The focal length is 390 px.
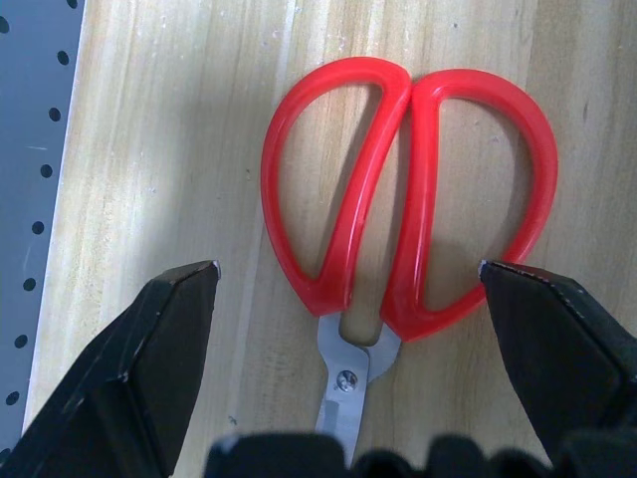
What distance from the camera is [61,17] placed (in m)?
0.164

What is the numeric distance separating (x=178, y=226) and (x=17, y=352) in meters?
0.095

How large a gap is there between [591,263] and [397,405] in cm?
7.0

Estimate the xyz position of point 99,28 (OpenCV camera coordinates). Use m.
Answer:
(-0.095, -0.094, 0.169)

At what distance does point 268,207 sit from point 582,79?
10.1 centimetres

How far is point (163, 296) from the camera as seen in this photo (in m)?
0.075

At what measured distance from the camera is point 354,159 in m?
0.130

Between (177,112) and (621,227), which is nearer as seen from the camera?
(621,227)

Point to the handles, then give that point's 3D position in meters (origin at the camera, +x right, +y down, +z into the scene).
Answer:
(422, 189), at (0.031, -0.016, 0.116)

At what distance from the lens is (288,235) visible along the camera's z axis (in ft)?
0.447

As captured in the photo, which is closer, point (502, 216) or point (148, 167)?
point (502, 216)

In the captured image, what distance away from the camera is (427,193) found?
116 millimetres

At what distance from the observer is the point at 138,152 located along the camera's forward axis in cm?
16.0

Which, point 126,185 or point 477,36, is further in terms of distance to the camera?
point 126,185

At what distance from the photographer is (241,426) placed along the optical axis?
0.142m

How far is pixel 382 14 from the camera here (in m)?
0.130

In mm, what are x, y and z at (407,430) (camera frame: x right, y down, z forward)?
(28, 58, 122)

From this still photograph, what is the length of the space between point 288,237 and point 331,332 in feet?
0.115
